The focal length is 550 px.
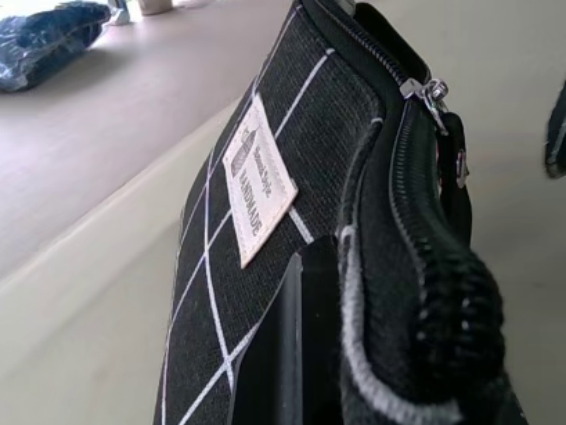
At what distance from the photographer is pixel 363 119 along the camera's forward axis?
105mm

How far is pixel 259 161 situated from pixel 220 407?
64 millimetres

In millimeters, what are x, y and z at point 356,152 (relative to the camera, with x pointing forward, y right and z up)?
(97, 13, 11)

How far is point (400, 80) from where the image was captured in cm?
10.6

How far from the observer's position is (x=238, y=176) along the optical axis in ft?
0.507

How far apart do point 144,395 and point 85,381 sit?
0.071ft

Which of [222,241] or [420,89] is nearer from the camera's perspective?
[420,89]

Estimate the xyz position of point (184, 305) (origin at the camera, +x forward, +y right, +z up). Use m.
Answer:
(0.153, -0.028, -0.026)

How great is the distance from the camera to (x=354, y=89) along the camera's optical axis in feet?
0.373

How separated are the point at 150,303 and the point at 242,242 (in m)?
0.069

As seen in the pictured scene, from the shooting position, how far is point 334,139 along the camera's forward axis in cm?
11.5

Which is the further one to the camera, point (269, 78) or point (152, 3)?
point (152, 3)

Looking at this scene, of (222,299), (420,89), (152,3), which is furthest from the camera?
(152,3)

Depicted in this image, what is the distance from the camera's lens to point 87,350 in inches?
6.94

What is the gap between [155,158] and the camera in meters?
0.289

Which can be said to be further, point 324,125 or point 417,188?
point 324,125

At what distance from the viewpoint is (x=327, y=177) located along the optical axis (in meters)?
0.114

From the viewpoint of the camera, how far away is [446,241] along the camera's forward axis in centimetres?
6.4

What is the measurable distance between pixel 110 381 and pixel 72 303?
44 millimetres

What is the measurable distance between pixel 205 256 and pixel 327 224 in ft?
0.186

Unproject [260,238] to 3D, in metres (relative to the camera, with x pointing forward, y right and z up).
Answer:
(0.131, -0.005, -0.006)

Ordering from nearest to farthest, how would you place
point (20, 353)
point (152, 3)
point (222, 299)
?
point (222, 299) < point (20, 353) < point (152, 3)

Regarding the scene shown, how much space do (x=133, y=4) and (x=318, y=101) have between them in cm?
58.1
